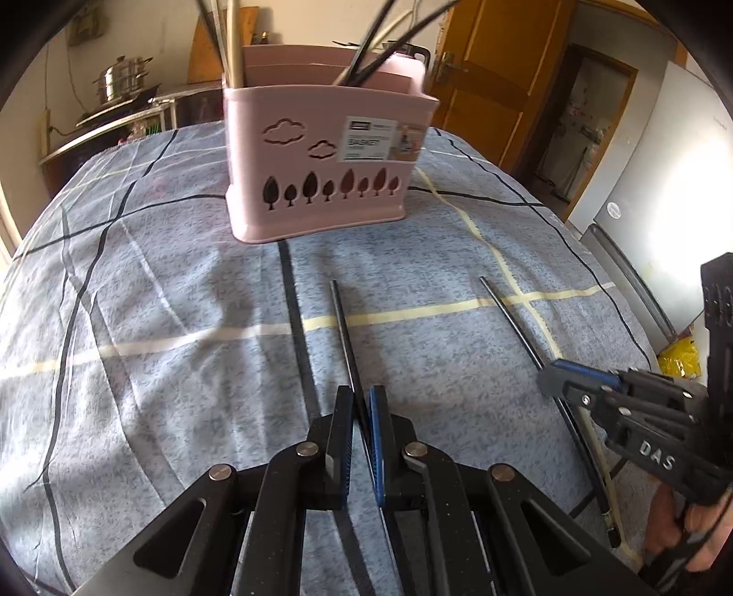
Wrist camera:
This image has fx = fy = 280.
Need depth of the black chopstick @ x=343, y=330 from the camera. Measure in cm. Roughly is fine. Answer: 15
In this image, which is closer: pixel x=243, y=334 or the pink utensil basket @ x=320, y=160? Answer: pixel x=243, y=334
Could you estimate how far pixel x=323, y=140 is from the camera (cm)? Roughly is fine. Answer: 15
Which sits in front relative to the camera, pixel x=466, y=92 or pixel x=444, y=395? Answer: pixel x=444, y=395
